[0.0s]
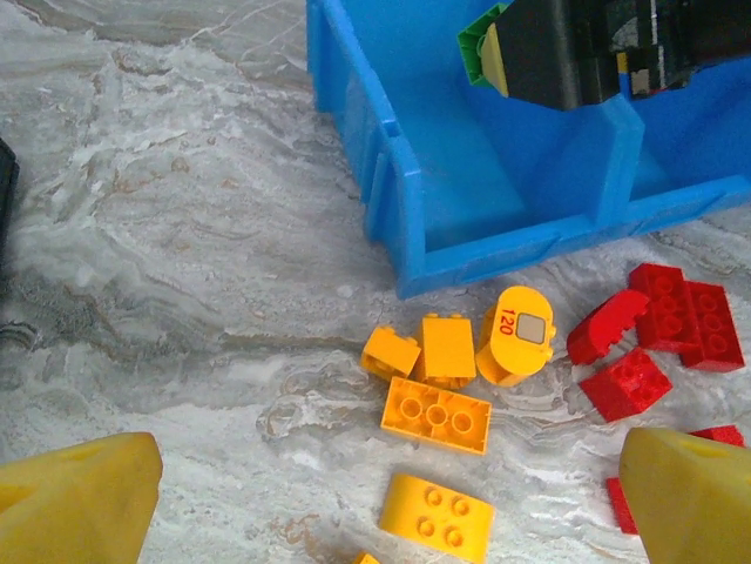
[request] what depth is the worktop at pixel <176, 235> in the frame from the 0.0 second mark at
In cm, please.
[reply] 33.3 cm from the camera.
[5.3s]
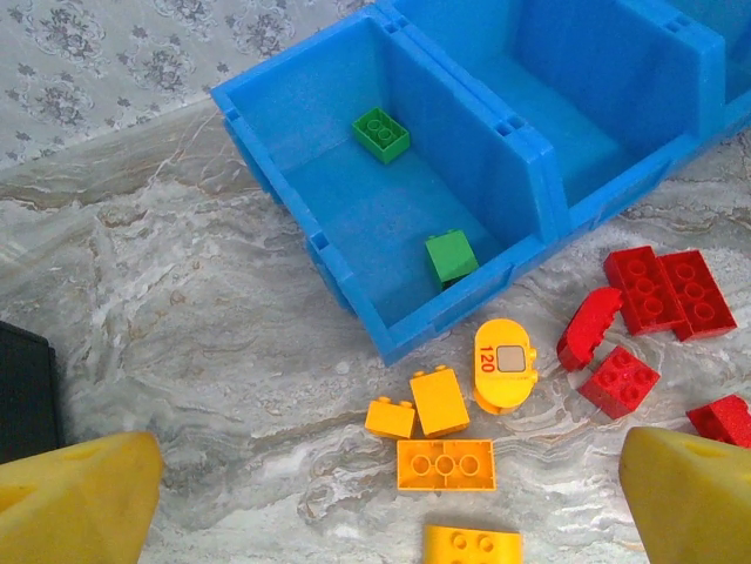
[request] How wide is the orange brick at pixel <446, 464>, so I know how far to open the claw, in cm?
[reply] My estimate is 3.2 cm.
